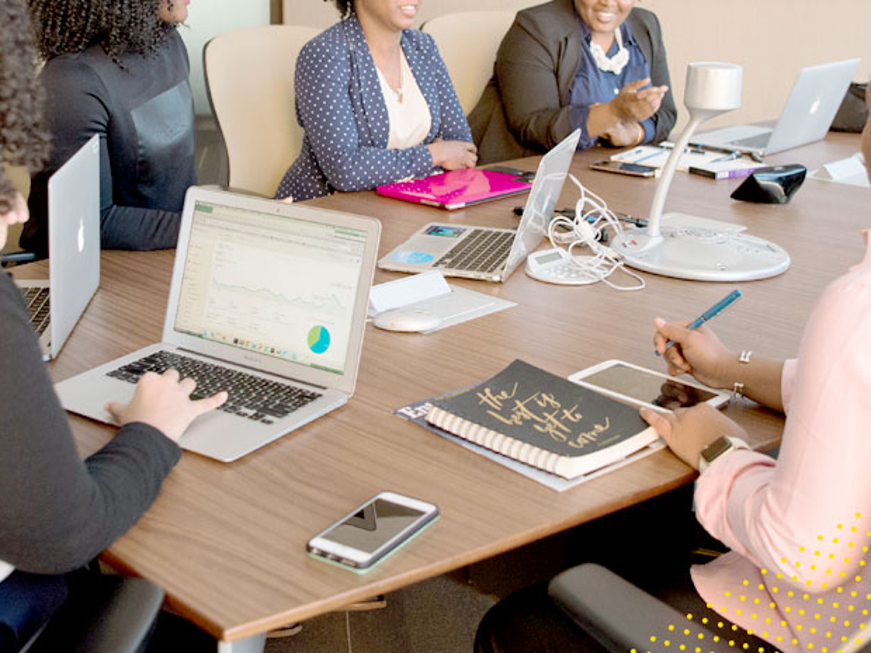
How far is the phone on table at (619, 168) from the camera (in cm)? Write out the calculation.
Edges: (589, 165), (657, 172)
Actual size ~ 17.1 cm
Size in the image = sqrt((657 - 589)**2 + (172 - 165)**2) = 68 px
Focal length ~ 1030 px
Depth = focal length * actual size / size in the image = 1030 * 17.1 / 68 = 259.0 cm
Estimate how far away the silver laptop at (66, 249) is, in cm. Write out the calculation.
Edges: (99, 140), (35, 329)
Actual size ~ 29.2 cm
Size in the image = sqrt((99 - 35)**2 + (329 - 140)**2) = 200 px
Depth = focal length * actual size / size in the image = 1030 * 29.2 / 200 = 150.4 cm
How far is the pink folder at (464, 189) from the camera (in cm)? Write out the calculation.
Edges: (390, 198), (530, 178)
Actual size ~ 31.2 cm
Size in the image = sqrt((530 - 390)**2 + (198 - 178)**2) = 141 px
Depth = focal length * actual size / size in the image = 1030 * 31.2 / 141 = 227.9 cm
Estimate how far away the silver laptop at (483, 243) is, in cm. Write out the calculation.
Edges: (377, 266), (578, 140)
Actual size ~ 42.4 cm
Size in the image = sqrt((578 - 377)**2 + (266 - 140)**2) = 237 px
Depth = focal length * actual size / size in the image = 1030 * 42.4 / 237 = 184.3 cm
